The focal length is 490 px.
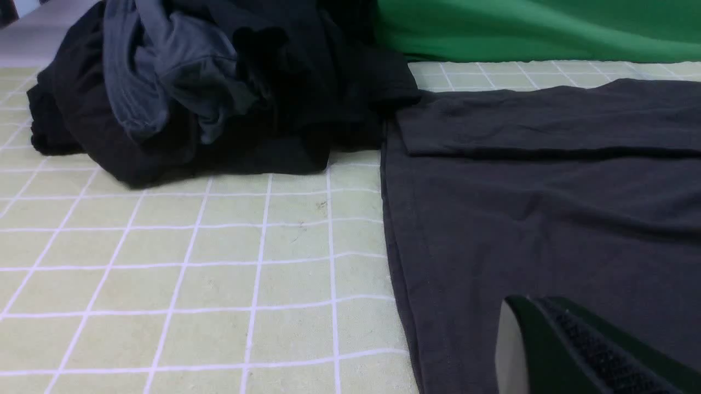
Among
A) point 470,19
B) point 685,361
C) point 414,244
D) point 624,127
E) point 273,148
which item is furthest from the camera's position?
point 470,19

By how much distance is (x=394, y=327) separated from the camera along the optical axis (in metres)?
0.283

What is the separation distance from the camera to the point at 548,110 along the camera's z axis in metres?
0.500

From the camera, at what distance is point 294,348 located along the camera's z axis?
10.70 inches

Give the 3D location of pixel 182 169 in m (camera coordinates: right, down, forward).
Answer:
(-0.141, -0.028, 0.411)

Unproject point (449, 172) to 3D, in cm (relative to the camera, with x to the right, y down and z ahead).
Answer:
(8.2, -2.6, 41.8)

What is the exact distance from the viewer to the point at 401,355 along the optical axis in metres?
0.268

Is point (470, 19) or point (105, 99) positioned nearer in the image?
point (105, 99)

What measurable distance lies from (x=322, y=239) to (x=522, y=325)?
0.252m

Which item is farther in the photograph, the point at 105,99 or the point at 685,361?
the point at 105,99

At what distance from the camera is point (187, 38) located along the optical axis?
0.336 meters

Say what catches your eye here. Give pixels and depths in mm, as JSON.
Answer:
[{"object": "hem", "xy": [395, 234], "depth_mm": 344}]

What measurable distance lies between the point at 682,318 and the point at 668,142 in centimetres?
21.4

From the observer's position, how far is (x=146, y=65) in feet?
1.117

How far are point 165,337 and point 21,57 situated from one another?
499mm

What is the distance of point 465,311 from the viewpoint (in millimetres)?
292

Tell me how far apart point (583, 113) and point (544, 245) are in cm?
22.2

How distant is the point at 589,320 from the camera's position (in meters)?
0.102
